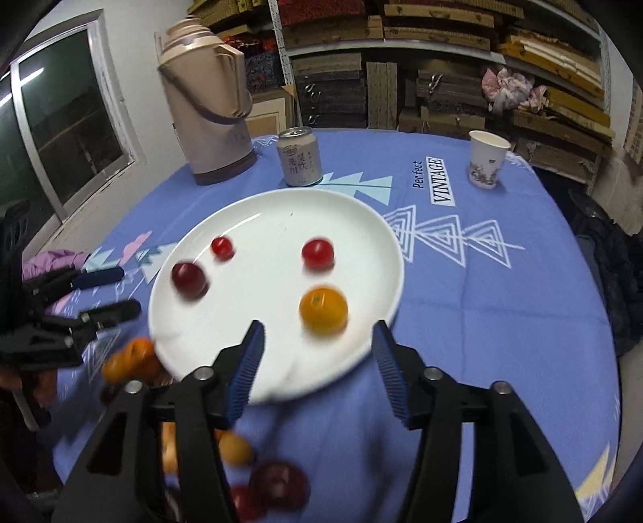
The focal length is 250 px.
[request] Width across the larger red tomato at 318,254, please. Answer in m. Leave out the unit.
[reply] 0.031
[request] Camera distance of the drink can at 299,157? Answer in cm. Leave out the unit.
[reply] 34.9
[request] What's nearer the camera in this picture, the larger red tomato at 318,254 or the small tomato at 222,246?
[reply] larger red tomato
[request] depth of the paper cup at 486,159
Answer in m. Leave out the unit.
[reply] 0.291
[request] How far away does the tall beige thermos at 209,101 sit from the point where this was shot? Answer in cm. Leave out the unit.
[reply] 35.7
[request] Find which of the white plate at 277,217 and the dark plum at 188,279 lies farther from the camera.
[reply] white plate
